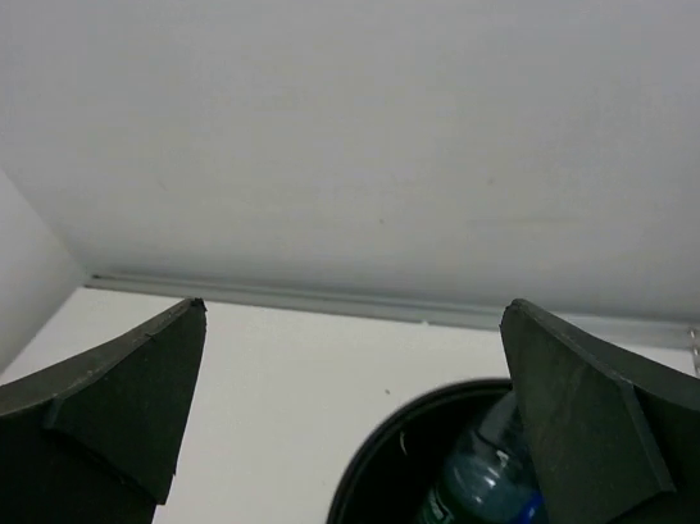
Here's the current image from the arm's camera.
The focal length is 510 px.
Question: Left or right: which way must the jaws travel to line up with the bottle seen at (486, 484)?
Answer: right

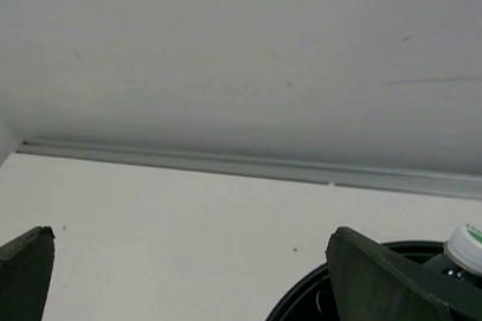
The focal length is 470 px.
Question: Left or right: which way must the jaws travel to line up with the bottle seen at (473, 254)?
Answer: right

